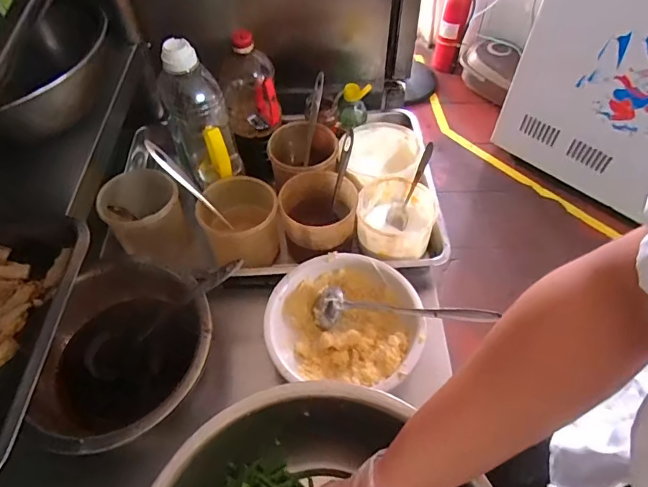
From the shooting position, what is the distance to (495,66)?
239.8 centimetres

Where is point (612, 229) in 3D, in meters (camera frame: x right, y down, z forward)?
(1.206, -0.059, 1.868)

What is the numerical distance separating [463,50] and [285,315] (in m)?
2.402

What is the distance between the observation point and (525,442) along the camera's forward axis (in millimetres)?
385

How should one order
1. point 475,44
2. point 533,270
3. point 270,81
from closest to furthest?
point 270,81 → point 533,270 → point 475,44

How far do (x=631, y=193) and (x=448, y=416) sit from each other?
1.842m

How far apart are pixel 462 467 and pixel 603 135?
5.706 ft

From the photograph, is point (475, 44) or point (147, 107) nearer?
point (147, 107)

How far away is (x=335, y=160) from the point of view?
798 millimetres

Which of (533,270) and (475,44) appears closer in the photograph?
(533,270)

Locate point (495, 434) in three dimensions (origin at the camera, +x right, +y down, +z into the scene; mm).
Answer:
(148, 166, 387)

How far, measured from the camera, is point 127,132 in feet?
3.095

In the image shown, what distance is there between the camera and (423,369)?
0.776 m

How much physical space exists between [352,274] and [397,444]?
0.343 metres

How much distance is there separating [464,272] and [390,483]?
54.82 inches

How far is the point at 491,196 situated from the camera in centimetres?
207.4

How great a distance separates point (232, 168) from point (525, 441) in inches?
23.21

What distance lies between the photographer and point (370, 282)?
0.715 m

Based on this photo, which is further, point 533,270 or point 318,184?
point 533,270

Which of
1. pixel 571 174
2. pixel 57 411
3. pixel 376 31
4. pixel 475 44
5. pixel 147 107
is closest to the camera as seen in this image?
pixel 57 411

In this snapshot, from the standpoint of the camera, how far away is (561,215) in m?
1.946

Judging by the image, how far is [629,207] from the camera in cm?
186.2

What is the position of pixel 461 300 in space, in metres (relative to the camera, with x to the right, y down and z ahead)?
(0.494, 0.206, 1.607)
